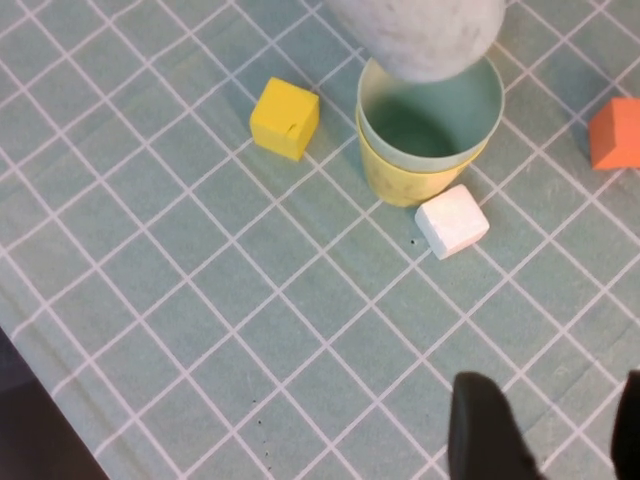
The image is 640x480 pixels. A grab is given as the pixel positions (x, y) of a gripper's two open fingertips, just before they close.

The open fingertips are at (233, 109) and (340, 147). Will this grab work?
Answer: No

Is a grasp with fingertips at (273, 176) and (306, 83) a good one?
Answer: Yes

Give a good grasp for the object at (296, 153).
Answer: [[262, 173], [310, 81]]

